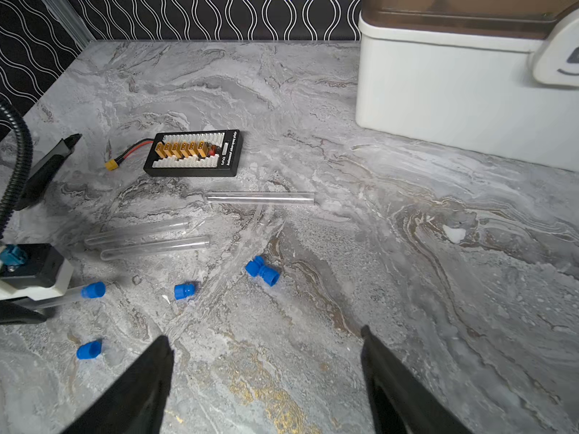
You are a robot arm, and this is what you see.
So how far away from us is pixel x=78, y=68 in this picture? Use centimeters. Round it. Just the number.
53

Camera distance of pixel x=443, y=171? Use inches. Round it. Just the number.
12

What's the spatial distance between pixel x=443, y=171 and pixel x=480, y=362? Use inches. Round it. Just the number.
7

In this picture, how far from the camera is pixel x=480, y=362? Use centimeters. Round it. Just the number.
23

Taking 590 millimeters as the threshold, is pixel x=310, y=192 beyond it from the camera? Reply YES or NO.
NO.

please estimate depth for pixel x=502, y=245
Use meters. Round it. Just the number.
0.27

